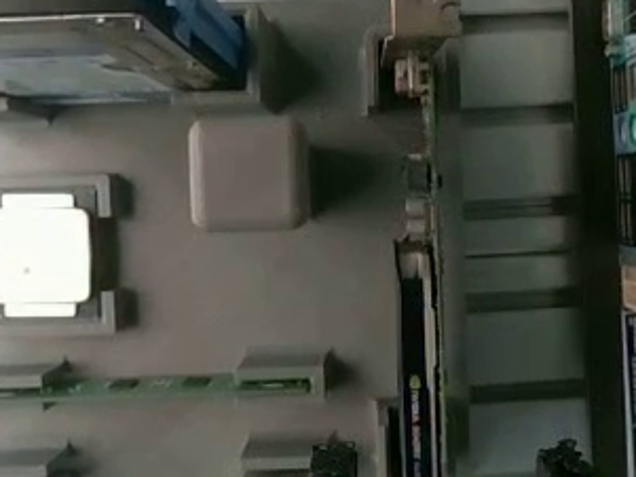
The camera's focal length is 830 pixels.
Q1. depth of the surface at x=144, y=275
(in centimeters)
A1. Depth: 35.8 centimeters.

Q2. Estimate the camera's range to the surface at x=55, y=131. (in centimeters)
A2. Around 35.7 centimeters.

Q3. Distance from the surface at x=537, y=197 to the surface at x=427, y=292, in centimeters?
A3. Roughly 10.2 centimeters in a straight line.

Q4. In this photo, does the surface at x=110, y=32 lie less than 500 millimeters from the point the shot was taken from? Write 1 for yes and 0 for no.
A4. 1

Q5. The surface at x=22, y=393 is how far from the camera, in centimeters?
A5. Around 34.0 centimeters.

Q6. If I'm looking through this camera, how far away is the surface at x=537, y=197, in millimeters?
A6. Its depth is about 350 millimeters.

